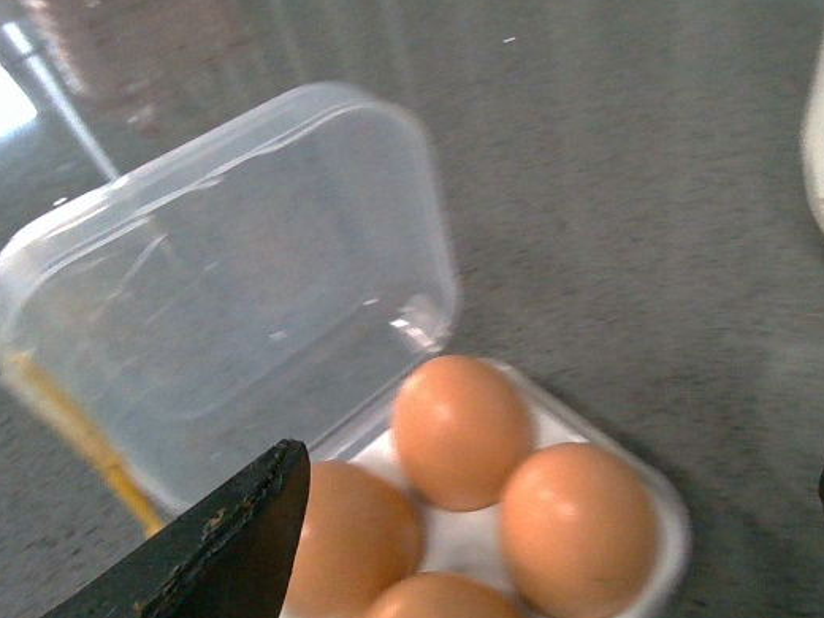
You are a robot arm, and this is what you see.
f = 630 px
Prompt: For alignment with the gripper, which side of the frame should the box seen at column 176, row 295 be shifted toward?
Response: right

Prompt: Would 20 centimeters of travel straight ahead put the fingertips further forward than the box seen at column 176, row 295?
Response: Yes.

